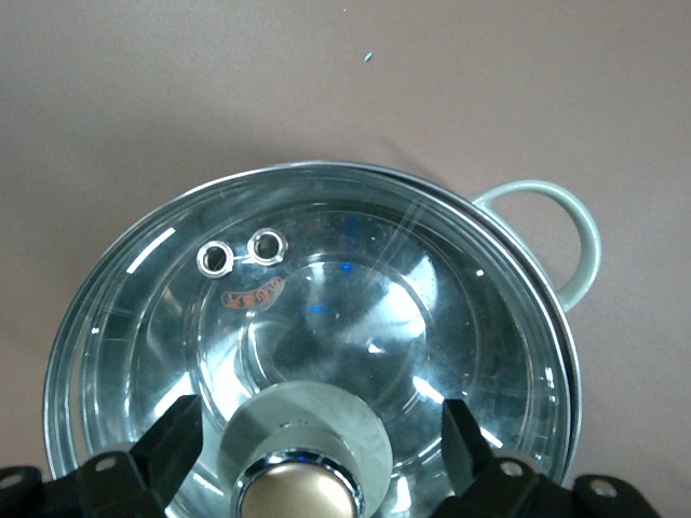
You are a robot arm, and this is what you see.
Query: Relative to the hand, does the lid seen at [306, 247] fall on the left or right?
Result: left
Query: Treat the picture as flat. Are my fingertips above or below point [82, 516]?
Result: above
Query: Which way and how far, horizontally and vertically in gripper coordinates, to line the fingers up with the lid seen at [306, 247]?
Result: 1.3 centimetres to the left / 6.5 centimetres up
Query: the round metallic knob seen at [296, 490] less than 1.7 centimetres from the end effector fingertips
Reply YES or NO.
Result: NO
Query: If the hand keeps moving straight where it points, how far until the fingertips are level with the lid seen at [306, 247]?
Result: about 7.1 centimetres
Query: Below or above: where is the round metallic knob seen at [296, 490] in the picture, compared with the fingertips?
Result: below
